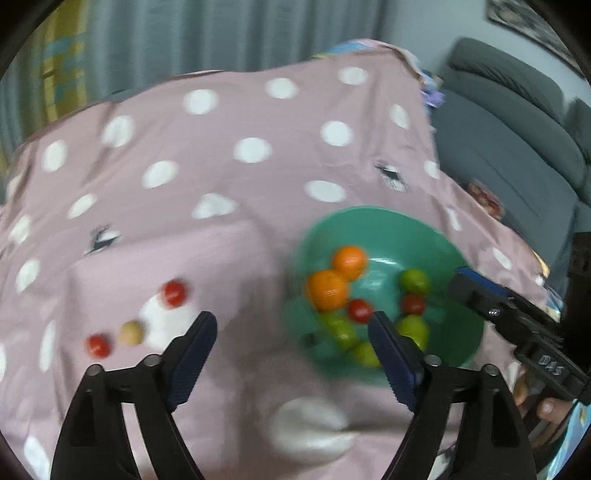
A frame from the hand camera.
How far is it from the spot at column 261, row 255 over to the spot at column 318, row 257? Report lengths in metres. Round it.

Approx. 0.06 m

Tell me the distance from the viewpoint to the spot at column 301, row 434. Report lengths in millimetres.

Approx. 140 mm

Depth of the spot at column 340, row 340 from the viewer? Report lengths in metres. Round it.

Approx. 0.19 m

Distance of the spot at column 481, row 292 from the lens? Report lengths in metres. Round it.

Approx. 0.11 m

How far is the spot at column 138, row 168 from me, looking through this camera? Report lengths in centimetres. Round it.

Approx. 38 cm

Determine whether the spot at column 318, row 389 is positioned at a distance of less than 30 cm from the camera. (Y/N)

Y

